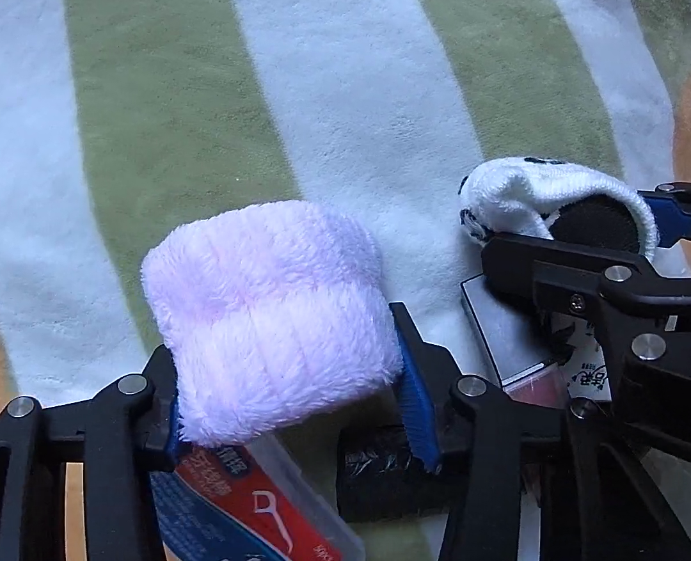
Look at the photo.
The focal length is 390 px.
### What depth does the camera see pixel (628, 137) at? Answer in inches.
Around 5.4 inches.

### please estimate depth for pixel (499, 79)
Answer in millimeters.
Around 125 millimeters.

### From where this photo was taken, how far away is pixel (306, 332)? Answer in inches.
Around 3.4 inches.

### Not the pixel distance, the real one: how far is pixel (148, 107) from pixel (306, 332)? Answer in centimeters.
Around 9.2 centimeters.

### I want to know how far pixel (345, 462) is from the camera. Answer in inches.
Around 4.7 inches.

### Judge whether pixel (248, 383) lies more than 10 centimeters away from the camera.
Nope.

